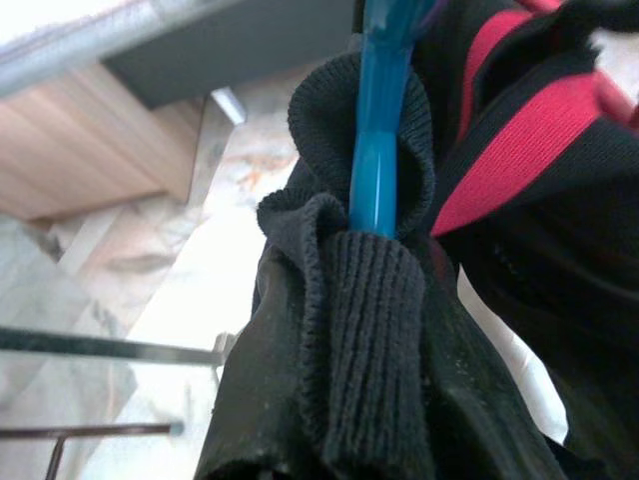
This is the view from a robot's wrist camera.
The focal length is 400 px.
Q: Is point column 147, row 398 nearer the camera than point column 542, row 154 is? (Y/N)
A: N.
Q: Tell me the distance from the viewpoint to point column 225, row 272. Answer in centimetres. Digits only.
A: 99.3
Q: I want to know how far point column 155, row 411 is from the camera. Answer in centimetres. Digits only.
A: 89.3
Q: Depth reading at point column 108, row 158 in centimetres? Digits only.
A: 93.3
